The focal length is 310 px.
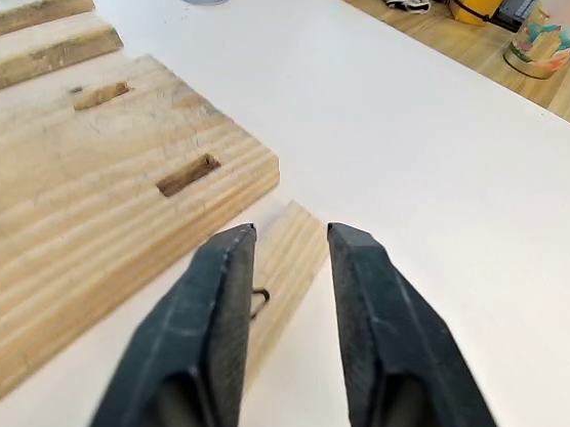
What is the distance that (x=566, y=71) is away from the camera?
39.8 cm

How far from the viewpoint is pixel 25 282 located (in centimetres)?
13.5

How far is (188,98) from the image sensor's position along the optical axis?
22.1 cm

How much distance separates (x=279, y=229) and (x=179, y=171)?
67mm

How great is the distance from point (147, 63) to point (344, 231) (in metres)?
0.224

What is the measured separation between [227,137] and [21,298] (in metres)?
0.135

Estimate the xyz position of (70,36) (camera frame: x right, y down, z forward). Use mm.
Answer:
(-173, -142, 255)

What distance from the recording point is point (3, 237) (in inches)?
5.71

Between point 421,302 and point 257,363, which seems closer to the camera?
point 421,302

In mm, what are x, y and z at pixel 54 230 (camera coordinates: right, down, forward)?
(-111, 8, 150)

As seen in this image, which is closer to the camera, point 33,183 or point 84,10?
point 33,183

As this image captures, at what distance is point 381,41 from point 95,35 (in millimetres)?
288

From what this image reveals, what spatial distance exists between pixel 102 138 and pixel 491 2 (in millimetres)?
500

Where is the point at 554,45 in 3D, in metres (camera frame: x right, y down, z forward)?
(0.292, -0.182, 0.338)

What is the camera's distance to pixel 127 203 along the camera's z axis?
16.5 centimetres

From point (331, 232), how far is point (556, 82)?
451mm

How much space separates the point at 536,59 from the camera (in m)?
0.357

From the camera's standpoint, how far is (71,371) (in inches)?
5.38

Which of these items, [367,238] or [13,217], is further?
[13,217]

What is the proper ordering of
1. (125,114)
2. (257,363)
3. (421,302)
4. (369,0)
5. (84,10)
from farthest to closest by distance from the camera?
(369,0)
(84,10)
(125,114)
(257,363)
(421,302)

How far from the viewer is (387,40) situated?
36.4 centimetres

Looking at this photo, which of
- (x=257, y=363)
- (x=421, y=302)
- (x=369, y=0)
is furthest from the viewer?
(x=369, y=0)

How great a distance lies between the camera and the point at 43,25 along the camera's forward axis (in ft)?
0.868
